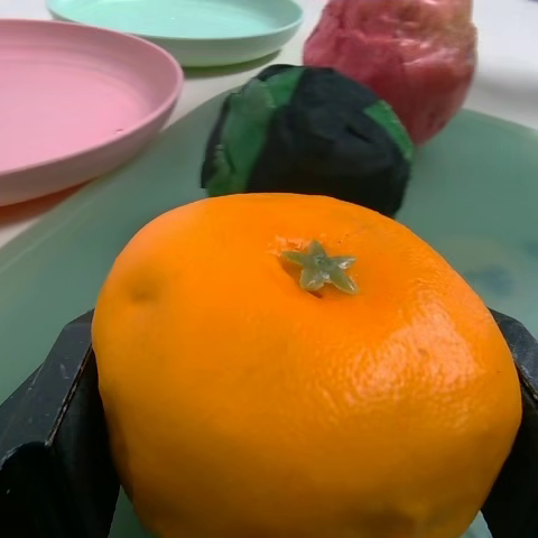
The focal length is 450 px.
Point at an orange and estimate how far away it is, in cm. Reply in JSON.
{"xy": [308, 360], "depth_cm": 5.7}
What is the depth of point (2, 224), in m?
0.157
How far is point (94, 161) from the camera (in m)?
0.163
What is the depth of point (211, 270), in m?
0.065
